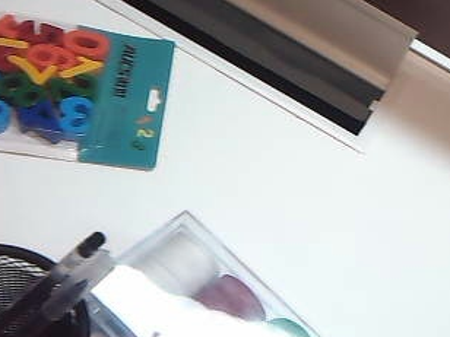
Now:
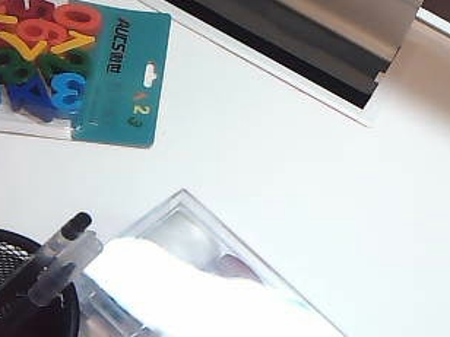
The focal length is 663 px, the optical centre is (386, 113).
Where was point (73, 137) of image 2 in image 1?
[79, 159]
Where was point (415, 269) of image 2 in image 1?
[406, 292]
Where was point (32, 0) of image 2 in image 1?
[43, 26]
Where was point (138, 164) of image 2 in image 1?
[140, 186]
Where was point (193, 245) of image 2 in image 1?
[194, 266]
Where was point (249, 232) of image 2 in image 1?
[246, 254]
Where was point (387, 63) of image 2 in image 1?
[382, 91]
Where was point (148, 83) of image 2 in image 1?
[151, 108]
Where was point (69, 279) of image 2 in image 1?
[81, 295]
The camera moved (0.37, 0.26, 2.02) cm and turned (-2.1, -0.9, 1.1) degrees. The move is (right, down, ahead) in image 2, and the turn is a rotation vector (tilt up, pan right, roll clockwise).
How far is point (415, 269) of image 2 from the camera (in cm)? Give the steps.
Same point in image 1: (406, 292)
Lens distortion: small
Without the rotation = (406, 292) rotated by (2.1, 0.9, -1.1) degrees = (419, 266)
Parallax in x = 419 - 415 = 4 px, too small to triangulate
Estimated depth ~ 46.2 cm
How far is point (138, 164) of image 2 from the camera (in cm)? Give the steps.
Same point in image 1: (140, 186)
Lens distortion: small
Without the rotation = (140, 186) rotated by (2.1, 0.9, -1.1) degrees = (154, 166)
Parallax in x = 154 - 138 = 16 px
Pixels from centre = 154 - 386 = -232 px
Depth = (focal length * move right - pixels from centre * move ahead) / parallax = (663 * 0.37 - (-232) * 2.02) / 16 = (245.31 - (-468.64)) / 16 = 713.95 / 16 = 44.6 cm
